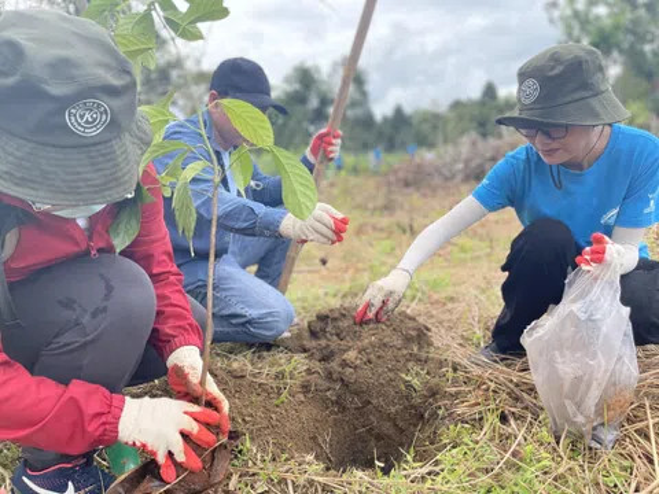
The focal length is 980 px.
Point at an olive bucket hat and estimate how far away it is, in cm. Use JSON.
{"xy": [564, 89], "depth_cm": 226.1}
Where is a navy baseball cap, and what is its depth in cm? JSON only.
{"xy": [245, 84], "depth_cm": 280.9}
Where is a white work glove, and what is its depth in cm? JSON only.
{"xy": [168, 431], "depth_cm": 189.1}
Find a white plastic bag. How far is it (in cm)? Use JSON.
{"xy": [585, 357], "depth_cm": 212.8}
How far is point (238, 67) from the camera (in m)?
2.812
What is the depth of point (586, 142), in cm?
234.2
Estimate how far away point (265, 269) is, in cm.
322.4
